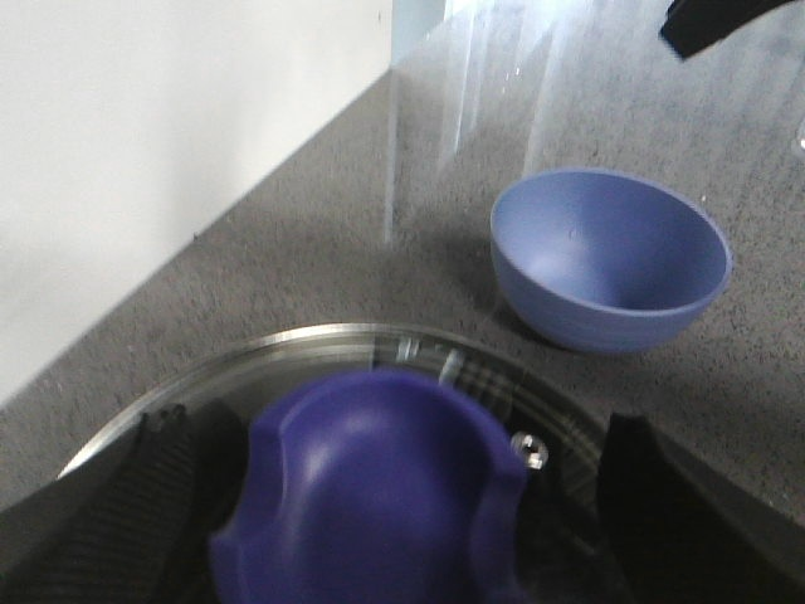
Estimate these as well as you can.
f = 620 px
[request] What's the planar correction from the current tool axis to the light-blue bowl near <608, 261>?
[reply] 15.5 cm to the right; 7.7 cm down.
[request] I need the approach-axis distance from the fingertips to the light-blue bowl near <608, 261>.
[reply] 33.2 cm.
